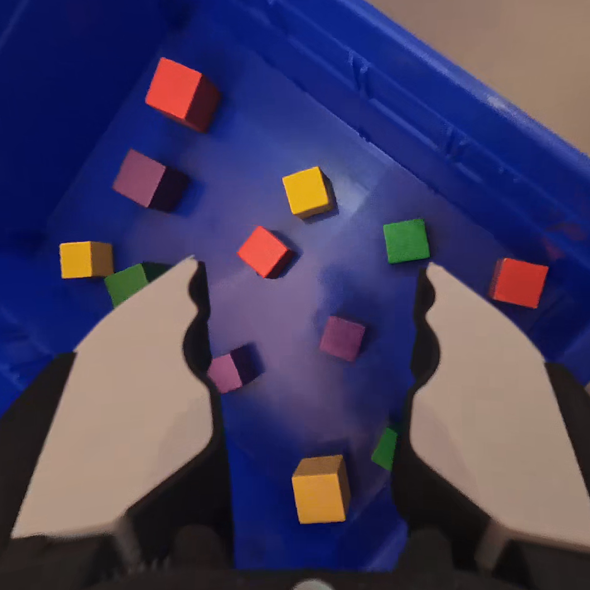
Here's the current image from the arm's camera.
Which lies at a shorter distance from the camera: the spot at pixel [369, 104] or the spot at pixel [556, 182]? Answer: I'd say the spot at pixel [556, 182].
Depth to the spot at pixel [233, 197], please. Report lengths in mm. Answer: About 262 millimeters from the camera.
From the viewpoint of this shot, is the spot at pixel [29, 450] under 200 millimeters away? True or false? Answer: true
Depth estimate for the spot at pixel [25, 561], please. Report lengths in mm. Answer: It's about 58 millimeters away.
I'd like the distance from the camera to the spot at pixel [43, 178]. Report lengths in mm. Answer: Its depth is about 269 millimeters.
